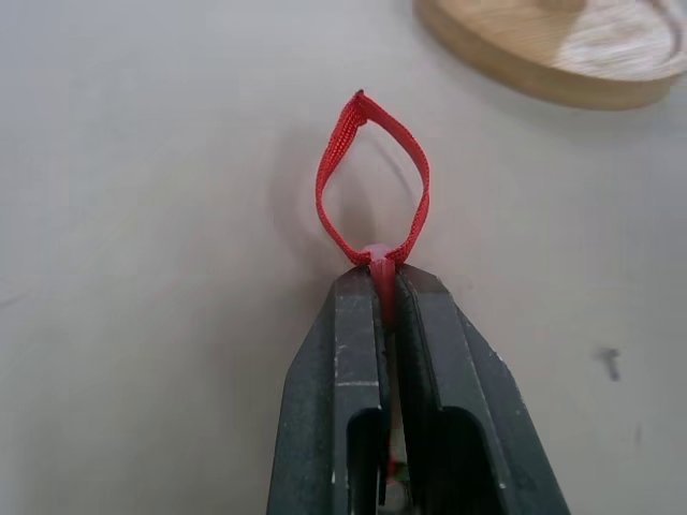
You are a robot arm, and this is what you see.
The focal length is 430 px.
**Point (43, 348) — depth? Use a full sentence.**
Point (43, 348) is at a depth of 9.1cm.

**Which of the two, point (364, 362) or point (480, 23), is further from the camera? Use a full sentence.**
When point (364, 362) and point (480, 23) are compared by camera distance, the farther is point (480, 23).

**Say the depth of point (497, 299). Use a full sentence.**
The z-distance from the camera to point (497, 299) is 10.8cm.

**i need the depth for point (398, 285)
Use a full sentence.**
Seen from the camera, point (398, 285) lies at a depth of 8.5cm.

